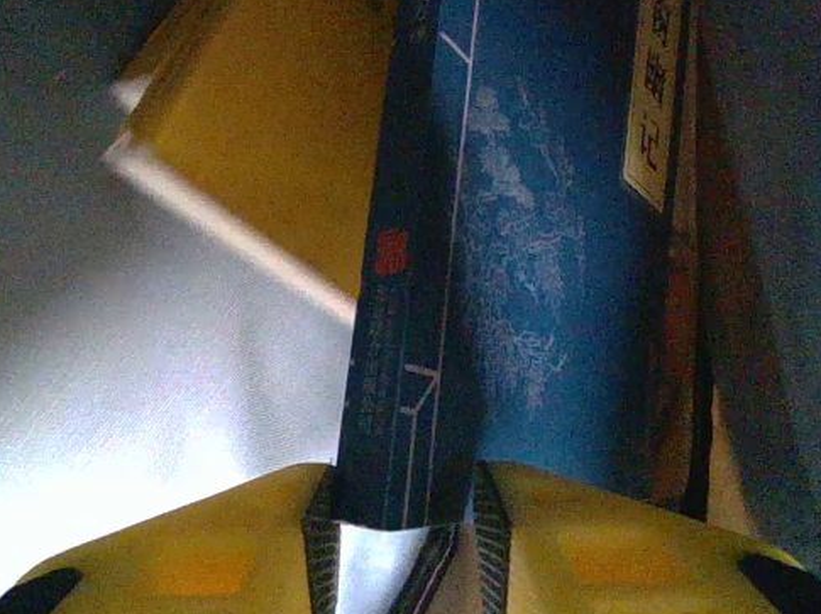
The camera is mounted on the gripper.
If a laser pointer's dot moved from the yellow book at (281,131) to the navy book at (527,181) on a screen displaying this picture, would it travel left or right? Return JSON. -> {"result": "right"}
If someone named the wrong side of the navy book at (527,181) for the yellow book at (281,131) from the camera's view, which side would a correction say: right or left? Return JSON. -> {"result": "left"}
